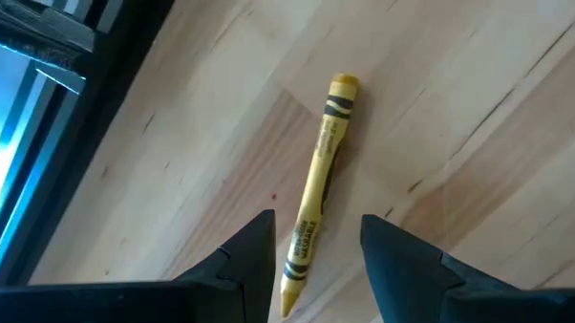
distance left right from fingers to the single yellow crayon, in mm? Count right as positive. -4
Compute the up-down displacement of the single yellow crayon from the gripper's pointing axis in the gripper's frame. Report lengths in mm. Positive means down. -15
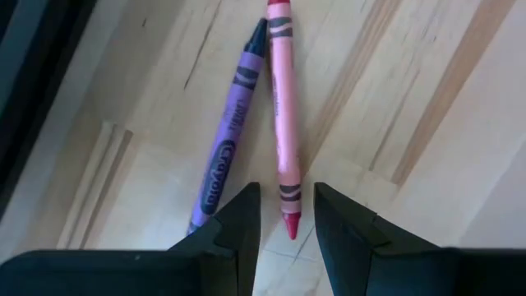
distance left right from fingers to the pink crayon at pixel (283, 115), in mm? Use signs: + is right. -3
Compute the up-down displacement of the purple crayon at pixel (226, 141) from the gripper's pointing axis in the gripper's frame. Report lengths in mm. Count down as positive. -25
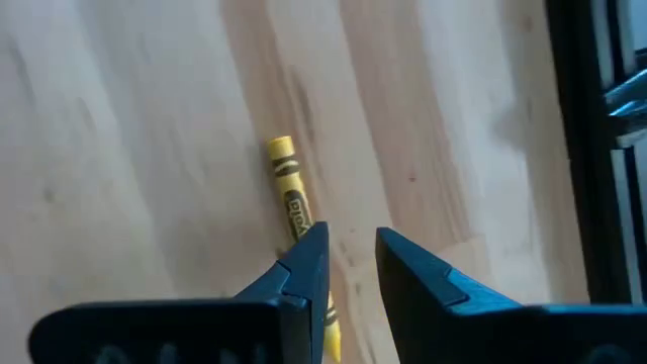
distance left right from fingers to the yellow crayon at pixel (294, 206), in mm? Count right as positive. -24
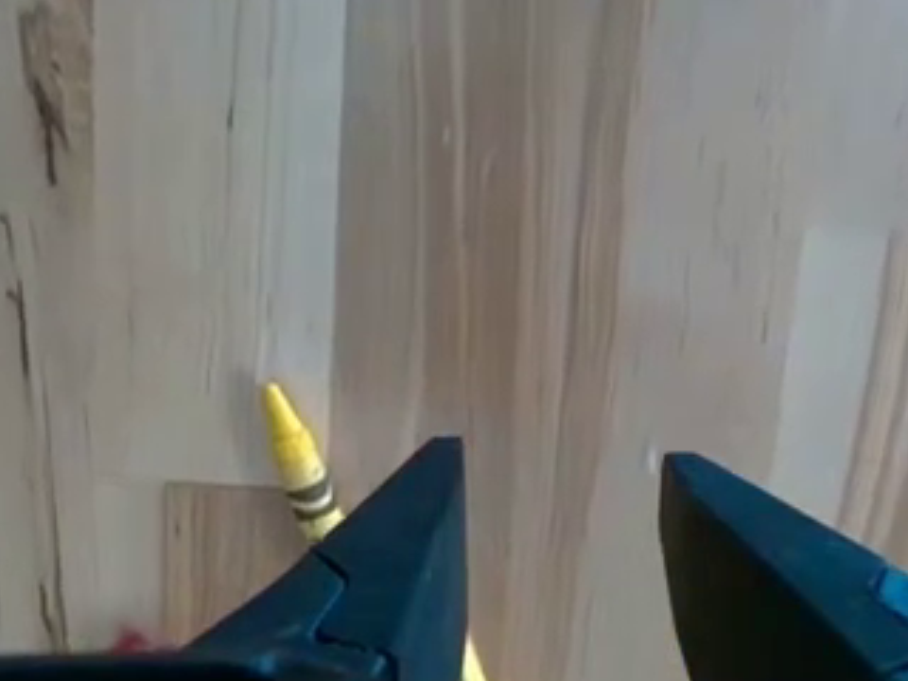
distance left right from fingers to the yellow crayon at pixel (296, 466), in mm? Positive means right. -48
